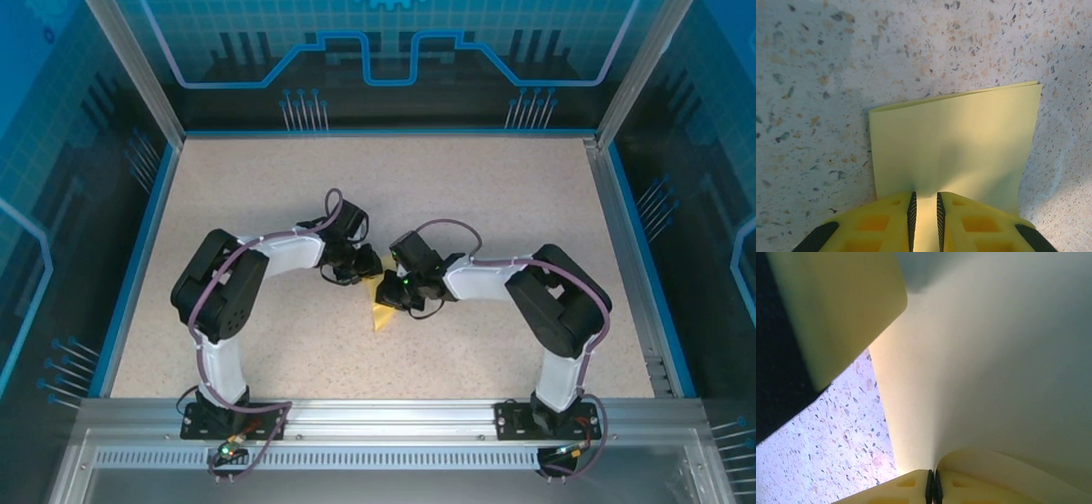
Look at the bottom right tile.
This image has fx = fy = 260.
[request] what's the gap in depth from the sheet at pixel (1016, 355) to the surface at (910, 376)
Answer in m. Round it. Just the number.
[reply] 0.02
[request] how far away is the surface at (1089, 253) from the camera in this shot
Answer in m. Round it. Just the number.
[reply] 0.05
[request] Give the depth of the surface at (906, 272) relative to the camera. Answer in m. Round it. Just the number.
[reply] 0.08
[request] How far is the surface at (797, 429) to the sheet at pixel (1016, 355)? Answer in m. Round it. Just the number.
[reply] 0.14
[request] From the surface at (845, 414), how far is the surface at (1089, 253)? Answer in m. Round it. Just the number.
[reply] 0.10
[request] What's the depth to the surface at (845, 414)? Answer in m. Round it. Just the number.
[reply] 0.12
